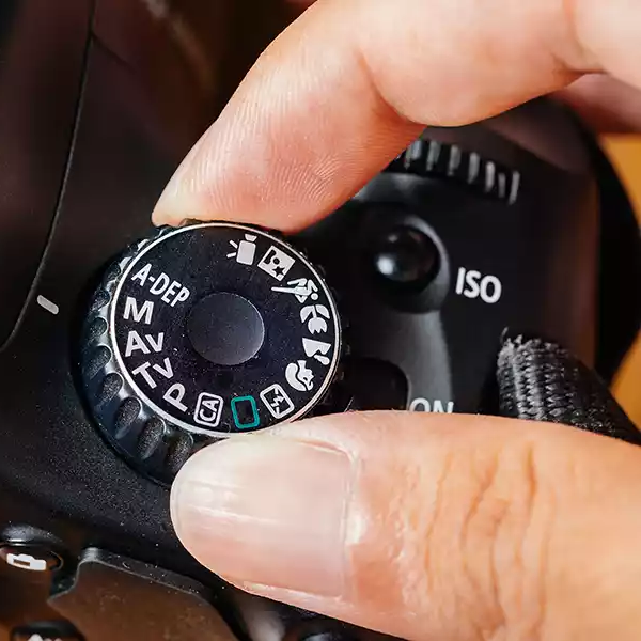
The spot at pixel (125,45) lies at roughly 0.161 m from the camera.
Between the spot at pixel (185,127) and the camera mode dial, the greater distance from the camera belongs to the spot at pixel (185,127).
The camera depth at the spot at pixel (493,443) is 0.136 m.
